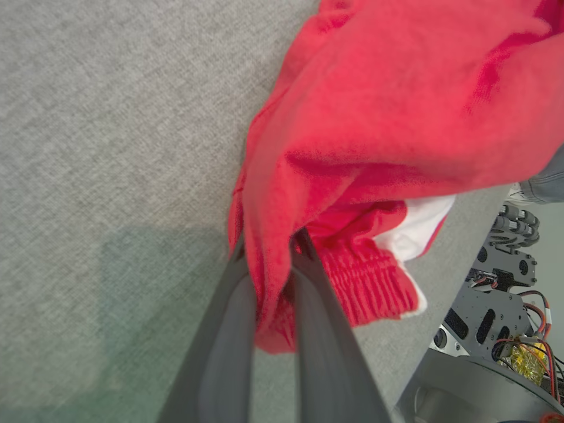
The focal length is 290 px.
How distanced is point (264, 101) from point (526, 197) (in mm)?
713

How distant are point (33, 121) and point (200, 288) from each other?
73 millimetres

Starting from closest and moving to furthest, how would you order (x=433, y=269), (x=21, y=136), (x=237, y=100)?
(x=21, y=136)
(x=237, y=100)
(x=433, y=269)

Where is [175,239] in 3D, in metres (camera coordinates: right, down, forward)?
(-0.035, 0.009, 0.094)

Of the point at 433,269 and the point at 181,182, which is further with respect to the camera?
the point at 433,269

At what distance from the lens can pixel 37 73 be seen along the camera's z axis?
0.080 meters

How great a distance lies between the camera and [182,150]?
0.097 meters

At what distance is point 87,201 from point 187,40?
0.066m

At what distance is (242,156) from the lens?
0.348 feet

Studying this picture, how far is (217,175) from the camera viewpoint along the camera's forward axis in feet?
0.333

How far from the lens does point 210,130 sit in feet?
0.332

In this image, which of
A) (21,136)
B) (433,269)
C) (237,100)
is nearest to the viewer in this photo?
(21,136)

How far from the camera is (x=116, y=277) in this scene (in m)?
0.085

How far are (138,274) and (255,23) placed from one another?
105mm

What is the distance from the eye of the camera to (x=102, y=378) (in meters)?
0.082

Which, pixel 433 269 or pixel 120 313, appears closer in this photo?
pixel 120 313

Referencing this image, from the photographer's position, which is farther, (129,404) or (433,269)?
(433,269)

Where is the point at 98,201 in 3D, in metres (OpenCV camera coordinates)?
(-0.056, -0.003, 0.084)

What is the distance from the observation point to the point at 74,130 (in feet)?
0.273

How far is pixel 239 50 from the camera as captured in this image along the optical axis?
0.109m

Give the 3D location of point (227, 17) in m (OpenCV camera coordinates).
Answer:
(-0.021, -0.076, 0.108)

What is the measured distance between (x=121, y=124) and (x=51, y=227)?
1.48 inches
